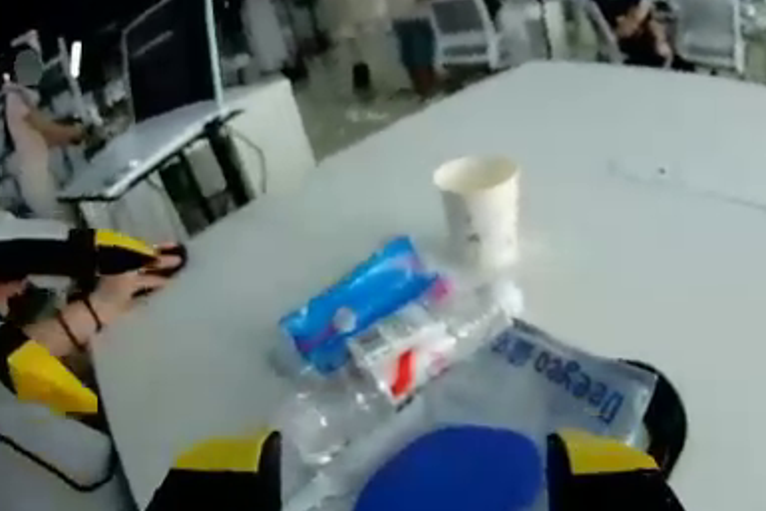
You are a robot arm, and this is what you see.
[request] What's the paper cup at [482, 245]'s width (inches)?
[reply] 2.3 inches
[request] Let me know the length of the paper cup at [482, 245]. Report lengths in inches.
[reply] 3.9 inches
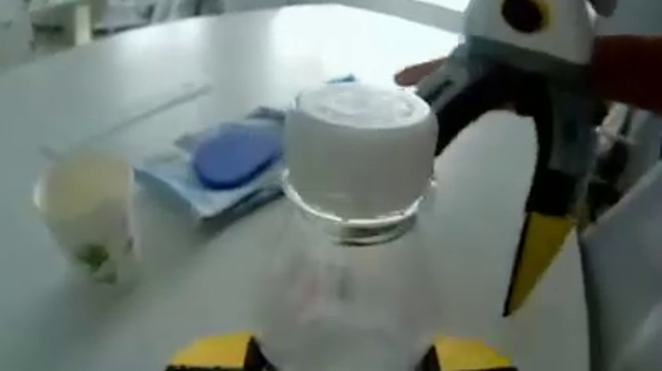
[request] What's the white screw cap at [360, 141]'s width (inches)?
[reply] 1.2 inches
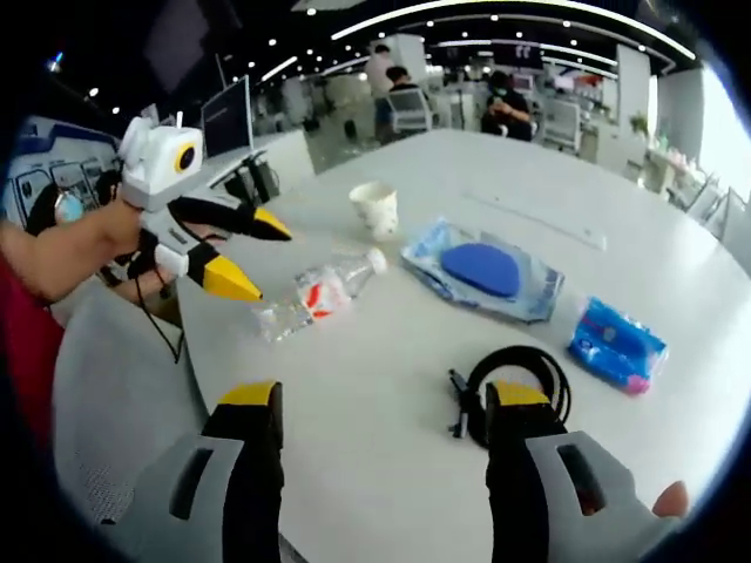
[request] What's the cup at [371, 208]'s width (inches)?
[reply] 2.1 inches
